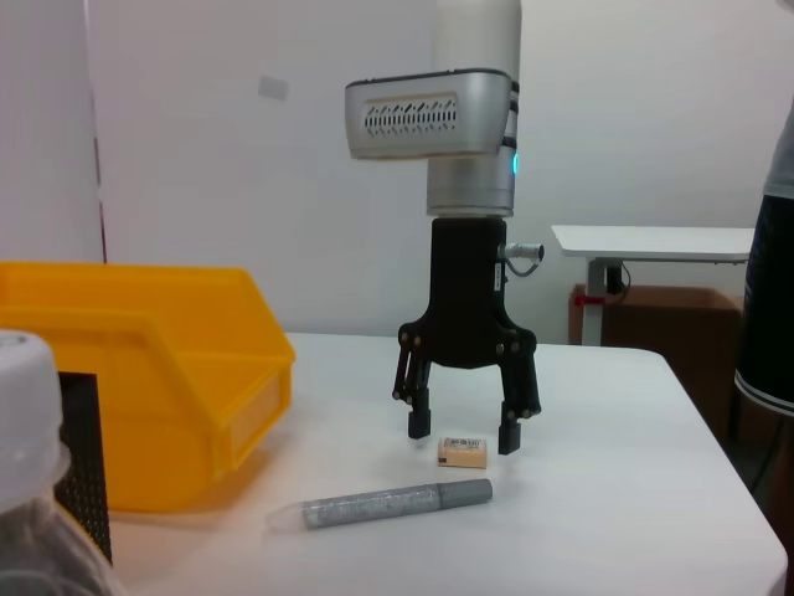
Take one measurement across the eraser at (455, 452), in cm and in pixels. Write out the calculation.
Physical size ≈ 3.1 cm
Opposite edges: (438, 451), (487, 454)
Apparent size = √((487 − 438)² + (454 − 451)²) = 49 px
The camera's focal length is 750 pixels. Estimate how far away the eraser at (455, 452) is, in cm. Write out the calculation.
Distance = focal length × physical size ÷ apparent size = 750 × 3.1 ÷ 49 = 47.4 cm
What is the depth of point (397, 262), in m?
0.821
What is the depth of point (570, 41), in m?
2.582
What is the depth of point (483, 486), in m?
0.440
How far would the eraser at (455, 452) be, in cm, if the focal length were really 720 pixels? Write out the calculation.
Distance = focal length × physical size ÷ apparent size = 720 × 3.1 ÷ 49 = 45.6 cm
